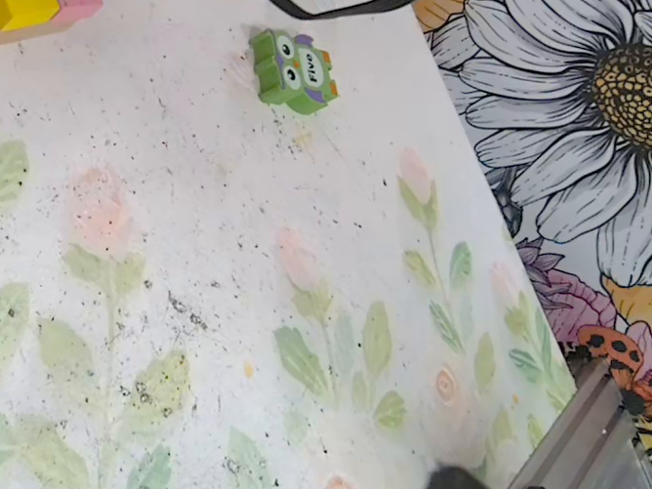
Operator: Which object, point (444, 357) or point (132, 338), has more distance to the camera?
Robot: point (444, 357)
Operator: Camera-to-point (135, 84) range? Roughly is fine.
Robot: about 15 inches
Operator: For point (613, 104) and point (140, 13), which is farther from the camera?
Robot: point (613, 104)
Operator: Point (215, 278) is how far from the camera? Roughly is fine.
Robot: about 16 inches
Operator: What distance is point (47, 375) from the camera at? Roughly is fine.
Robot: about 12 inches
Operator: how far is point (140, 13) from point (132, 338) in real life
Roughly is fine.
Robot: about 8 inches
